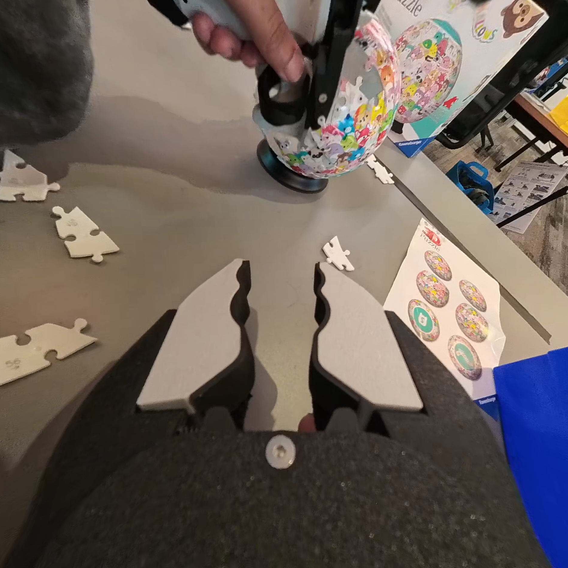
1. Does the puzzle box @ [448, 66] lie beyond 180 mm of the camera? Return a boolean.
true
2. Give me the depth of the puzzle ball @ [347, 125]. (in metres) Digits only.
0.19
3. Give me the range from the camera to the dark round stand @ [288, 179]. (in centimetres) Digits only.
26
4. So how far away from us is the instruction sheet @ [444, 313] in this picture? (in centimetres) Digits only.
27
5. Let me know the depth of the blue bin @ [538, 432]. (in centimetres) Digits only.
20
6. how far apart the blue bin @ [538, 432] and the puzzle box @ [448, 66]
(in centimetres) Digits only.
45
